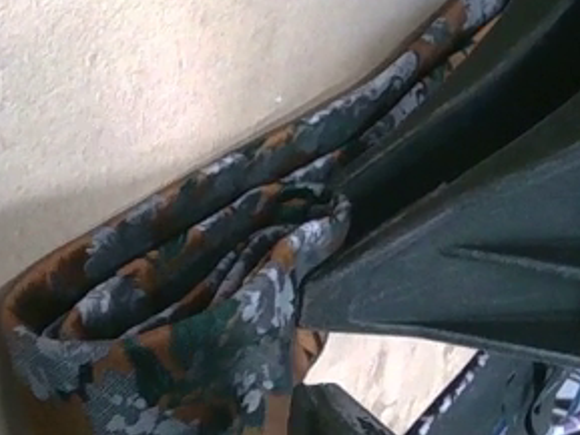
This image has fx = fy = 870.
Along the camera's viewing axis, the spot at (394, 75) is 25cm out.
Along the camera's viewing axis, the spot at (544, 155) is 18cm out.
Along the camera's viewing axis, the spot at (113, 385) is 14cm out.
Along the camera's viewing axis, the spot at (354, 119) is 23cm out.
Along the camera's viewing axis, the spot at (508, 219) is 20cm out.
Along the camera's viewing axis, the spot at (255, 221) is 19cm out.
